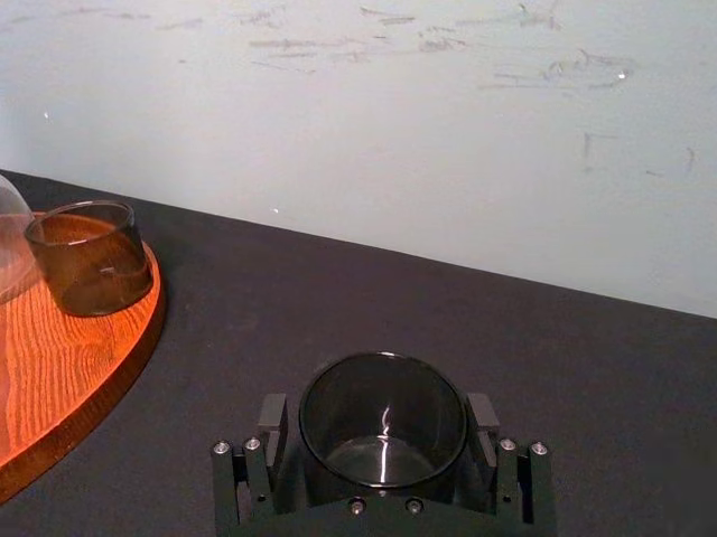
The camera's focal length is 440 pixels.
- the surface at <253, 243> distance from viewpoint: 0.398 m.
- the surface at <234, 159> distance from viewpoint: 0.415 m.
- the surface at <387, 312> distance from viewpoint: 0.315 m.
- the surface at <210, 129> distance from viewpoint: 0.409 m.
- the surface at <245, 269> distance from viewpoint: 0.361 m.
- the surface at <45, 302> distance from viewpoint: 0.313 m.
